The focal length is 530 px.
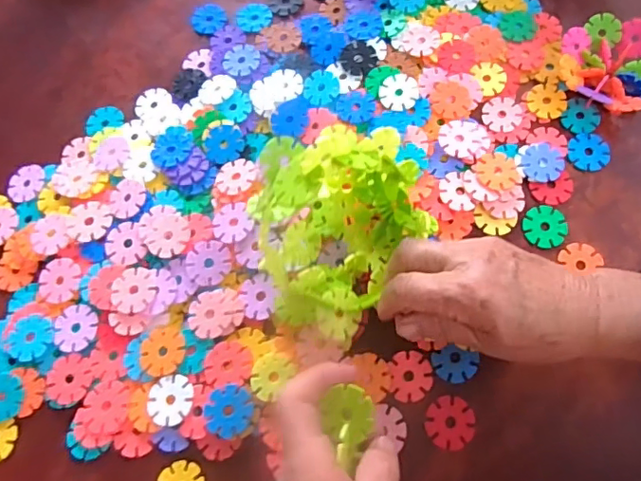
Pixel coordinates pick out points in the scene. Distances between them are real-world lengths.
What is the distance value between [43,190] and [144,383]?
0.184m

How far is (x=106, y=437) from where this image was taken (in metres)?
0.401

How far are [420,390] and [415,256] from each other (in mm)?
105

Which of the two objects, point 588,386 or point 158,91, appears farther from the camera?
point 158,91

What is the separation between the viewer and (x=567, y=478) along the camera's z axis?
337mm

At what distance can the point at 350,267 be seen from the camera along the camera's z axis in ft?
1.228

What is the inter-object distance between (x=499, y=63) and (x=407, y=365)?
0.823 ft

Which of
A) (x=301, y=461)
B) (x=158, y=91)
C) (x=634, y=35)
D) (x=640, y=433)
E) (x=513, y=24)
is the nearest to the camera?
(x=301, y=461)

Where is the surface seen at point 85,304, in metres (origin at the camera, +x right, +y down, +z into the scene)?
(-0.165, 0.042, 0.421)

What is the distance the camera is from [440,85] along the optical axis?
0.410 meters

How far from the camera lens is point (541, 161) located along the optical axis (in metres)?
0.385

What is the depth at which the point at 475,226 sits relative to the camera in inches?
15.29

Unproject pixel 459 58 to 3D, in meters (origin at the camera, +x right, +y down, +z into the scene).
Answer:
(0.115, -0.150, 0.412)

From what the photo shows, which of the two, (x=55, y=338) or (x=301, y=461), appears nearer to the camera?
(x=301, y=461)

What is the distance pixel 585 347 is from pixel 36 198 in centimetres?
42.2

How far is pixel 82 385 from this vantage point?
41.3 cm

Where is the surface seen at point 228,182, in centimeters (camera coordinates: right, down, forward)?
(-6.9, -4.7, 42.8)

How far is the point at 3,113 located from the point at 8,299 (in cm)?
16.6

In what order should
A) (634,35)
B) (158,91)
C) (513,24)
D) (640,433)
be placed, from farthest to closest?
(158,91)
(513,24)
(634,35)
(640,433)

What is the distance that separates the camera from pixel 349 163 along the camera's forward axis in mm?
309

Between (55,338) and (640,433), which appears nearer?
(640,433)

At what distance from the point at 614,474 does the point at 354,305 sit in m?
0.194

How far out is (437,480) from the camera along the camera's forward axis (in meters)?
0.352
